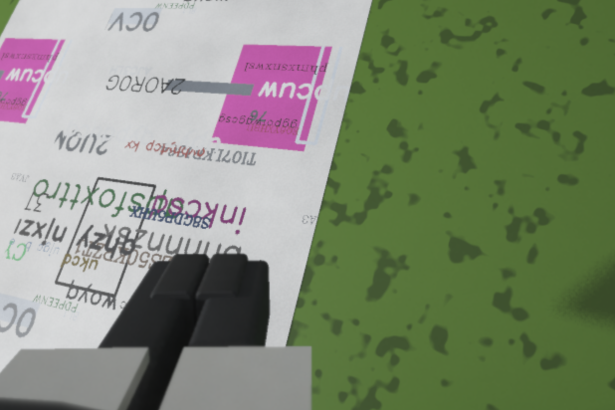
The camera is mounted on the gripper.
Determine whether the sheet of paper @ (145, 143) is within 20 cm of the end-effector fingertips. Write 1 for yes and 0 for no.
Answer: 1
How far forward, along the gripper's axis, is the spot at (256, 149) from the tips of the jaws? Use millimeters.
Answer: 94 mm in the pointing direction.
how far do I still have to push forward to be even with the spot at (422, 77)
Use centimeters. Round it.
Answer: Still 9 cm.
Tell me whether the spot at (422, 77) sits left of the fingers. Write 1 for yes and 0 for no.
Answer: 0
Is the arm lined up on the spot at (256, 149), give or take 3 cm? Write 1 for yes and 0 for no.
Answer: 1
